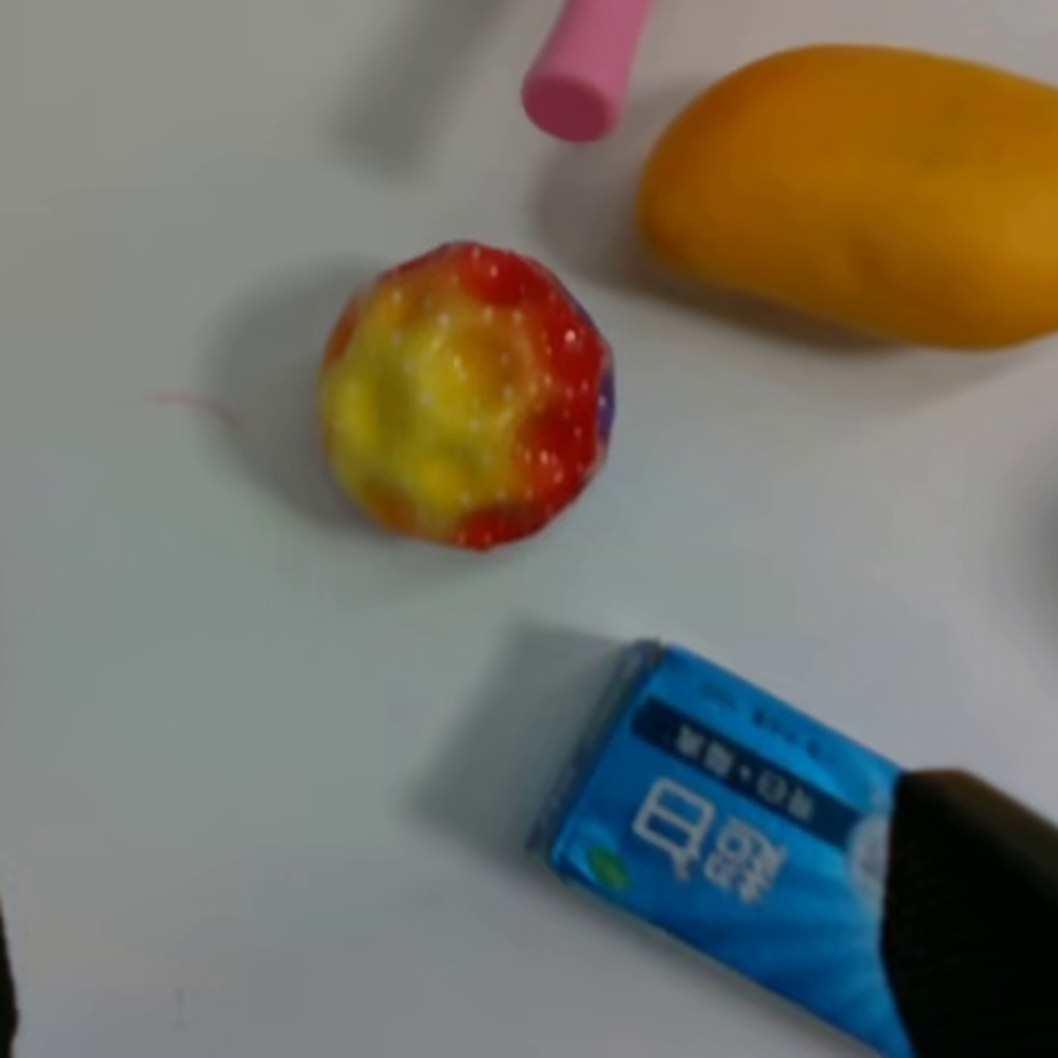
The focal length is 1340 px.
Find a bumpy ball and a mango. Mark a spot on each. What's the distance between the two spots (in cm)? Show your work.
Bumpy ball: pixel (461, 395), depth ≈ 25.7 cm
Mango: pixel (878, 197), depth ≈ 26.0 cm
Gap in the image plane ≈ 8.9 cm
Depth gap = 26.0 - 25.7 = 0.3 cm
Distance = √(gap in the image plane² + depth gap²) = √(8.9² + 0.3²) = 8.9 cm
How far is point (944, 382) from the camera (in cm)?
30.0
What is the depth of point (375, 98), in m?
0.320
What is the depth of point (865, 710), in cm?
28.8
